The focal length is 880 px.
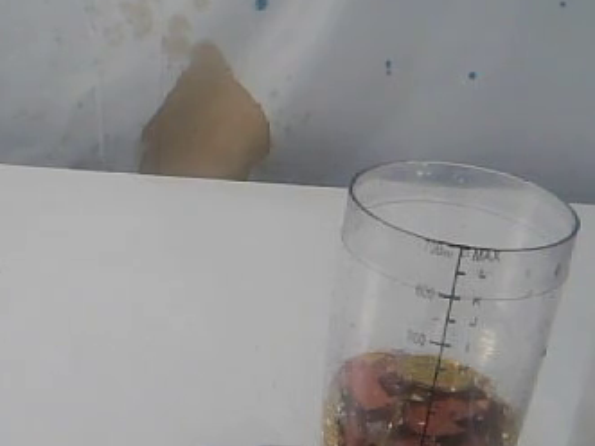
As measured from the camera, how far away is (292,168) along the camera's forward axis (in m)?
0.79

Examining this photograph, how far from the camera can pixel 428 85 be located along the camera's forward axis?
2.503 ft

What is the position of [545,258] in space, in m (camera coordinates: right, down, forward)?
(0.085, 0.012, 0.311)

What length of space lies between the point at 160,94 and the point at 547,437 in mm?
437

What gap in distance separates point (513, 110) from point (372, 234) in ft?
1.63

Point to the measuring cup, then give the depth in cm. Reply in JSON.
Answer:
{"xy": [443, 338], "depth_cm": 31.6}

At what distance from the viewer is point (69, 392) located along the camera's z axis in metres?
0.45

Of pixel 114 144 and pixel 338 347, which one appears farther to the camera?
pixel 114 144

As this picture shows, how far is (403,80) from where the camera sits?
29.90 inches

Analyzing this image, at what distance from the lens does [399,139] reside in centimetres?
78.2

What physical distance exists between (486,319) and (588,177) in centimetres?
53.6

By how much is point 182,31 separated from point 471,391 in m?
0.48

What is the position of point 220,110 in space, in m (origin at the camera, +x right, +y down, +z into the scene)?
(-0.066, -0.096, 0.756)

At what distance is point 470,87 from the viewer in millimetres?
766

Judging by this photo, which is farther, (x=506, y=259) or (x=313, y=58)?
(x=313, y=58)

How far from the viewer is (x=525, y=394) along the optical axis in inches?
13.85

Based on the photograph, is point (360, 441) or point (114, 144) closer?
point (360, 441)

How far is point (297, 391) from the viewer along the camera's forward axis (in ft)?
1.56
